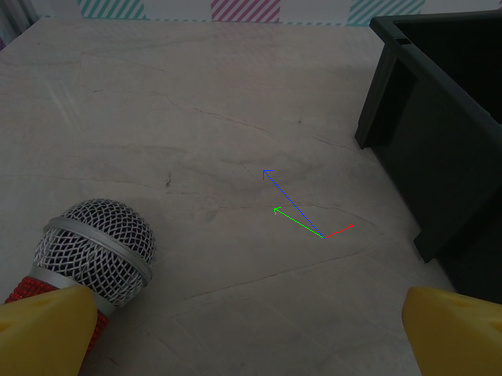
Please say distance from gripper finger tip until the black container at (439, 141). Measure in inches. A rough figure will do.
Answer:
5 in from the fingertips.
